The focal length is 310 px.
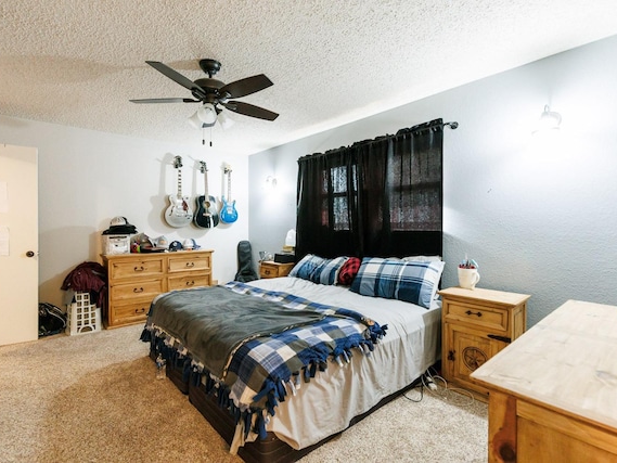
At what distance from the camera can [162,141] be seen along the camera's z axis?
433 cm

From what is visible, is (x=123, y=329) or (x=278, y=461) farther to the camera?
(x=123, y=329)

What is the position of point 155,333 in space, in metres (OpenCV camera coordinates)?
(-1.21, 0.80, 2.37)

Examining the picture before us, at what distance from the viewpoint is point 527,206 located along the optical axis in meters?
2.41

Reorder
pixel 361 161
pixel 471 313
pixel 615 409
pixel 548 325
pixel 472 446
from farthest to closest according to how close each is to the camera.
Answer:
1. pixel 361 161
2. pixel 471 313
3. pixel 472 446
4. pixel 548 325
5. pixel 615 409

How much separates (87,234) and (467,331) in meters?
4.31

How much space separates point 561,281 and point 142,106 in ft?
13.0

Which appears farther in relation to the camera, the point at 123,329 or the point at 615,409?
the point at 123,329

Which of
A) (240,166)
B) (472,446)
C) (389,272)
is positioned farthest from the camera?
(240,166)

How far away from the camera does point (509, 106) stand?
8.17 feet

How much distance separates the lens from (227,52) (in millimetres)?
2147

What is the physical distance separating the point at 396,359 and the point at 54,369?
2775 mm

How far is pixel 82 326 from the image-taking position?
3361 millimetres

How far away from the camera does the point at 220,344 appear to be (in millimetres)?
1648

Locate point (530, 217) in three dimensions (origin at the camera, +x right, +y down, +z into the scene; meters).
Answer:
(1.68, -0.11, 2.39)

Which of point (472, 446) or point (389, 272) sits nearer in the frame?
point (472, 446)

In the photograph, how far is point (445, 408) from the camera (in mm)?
2062

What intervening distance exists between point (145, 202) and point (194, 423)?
129 inches

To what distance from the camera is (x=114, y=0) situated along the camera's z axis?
1624 mm

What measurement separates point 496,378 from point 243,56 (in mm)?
2371

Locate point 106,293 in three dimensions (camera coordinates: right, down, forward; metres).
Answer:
(-2.45, 0.75, 3.60)

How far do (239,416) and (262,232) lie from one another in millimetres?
3679

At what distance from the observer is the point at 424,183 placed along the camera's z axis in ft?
9.68
